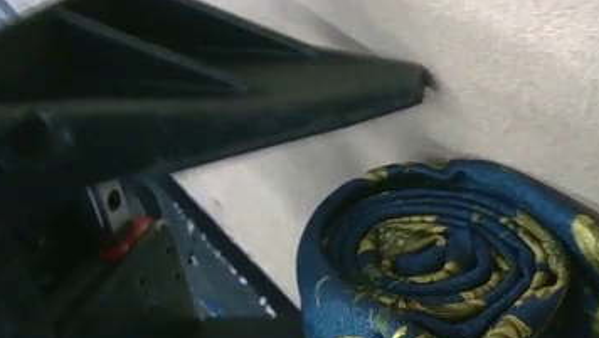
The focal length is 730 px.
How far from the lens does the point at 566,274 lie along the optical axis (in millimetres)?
139

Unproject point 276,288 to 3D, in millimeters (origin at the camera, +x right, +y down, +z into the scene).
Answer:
(-9, 56, 350)

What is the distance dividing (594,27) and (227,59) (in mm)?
89

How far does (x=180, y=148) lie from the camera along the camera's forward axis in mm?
153

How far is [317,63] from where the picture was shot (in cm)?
17.3

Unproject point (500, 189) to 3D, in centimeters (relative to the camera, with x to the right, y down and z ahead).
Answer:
(4.4, 0.4, 15.7)

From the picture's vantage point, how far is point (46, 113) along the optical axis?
0.14 meters

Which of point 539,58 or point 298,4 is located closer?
point 539,58

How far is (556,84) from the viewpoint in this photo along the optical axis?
13.7 cm

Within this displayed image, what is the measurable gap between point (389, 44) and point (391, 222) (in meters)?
0.05

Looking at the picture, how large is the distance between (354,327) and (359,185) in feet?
0.13

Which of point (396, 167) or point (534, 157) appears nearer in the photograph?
point (534, 157)

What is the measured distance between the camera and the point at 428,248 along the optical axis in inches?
6.15

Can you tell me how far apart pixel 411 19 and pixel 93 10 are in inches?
2.90

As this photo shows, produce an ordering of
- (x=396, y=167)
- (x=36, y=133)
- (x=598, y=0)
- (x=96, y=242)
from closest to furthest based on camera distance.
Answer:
(x=598, y=0) < (x=36, y=133) < (x=396, y=167) < (x=96, y=242)

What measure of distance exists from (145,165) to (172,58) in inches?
1.12

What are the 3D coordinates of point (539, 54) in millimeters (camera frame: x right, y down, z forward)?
(46, -23, 137)

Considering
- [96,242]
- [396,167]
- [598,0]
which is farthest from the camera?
[96,242]

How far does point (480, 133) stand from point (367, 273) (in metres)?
0.04

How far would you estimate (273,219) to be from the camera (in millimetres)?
310

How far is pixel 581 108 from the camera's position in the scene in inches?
5.24

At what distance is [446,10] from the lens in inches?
6.19
